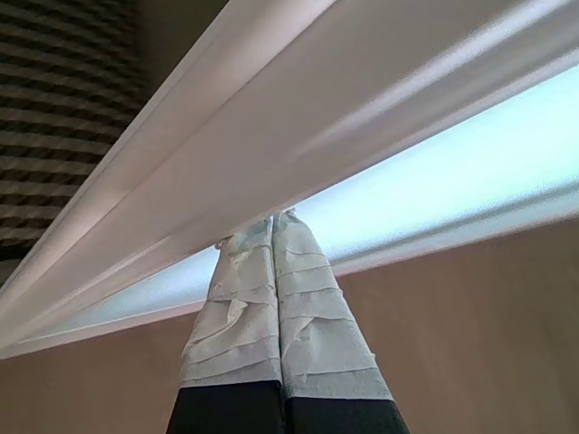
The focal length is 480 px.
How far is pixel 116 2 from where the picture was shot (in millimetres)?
570

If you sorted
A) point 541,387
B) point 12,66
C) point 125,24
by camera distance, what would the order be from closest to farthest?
point 12,66 < point 125,24 < point 541,387

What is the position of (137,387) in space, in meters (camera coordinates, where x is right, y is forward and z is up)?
(-0.210, 0.630, -0.238)

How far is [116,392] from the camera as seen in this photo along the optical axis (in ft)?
2.005

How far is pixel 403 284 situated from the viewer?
1.059 meters

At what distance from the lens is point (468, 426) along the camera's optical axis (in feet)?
3.402

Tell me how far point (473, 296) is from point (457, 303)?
0.237 feet

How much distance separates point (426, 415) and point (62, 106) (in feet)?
2.855

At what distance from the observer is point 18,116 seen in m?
0.440

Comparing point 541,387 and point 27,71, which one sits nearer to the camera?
point 27,71

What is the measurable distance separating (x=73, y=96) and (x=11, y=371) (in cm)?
34.3

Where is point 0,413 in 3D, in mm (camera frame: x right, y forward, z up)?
(-345, 516, -235)

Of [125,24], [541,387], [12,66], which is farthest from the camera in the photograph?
[541,387]

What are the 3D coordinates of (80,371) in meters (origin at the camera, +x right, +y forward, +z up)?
(-0.275, 0.590, -0.205)

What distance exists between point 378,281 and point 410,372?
19.1 centimetres

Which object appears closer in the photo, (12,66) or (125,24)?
(12,66)

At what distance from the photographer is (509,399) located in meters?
1.159

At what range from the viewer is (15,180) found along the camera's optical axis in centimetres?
42.6

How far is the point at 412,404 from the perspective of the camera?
95.7 centimetres

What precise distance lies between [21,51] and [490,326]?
1.145m

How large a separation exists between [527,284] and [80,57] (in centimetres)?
127.4

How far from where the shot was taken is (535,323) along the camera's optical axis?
133.6cm
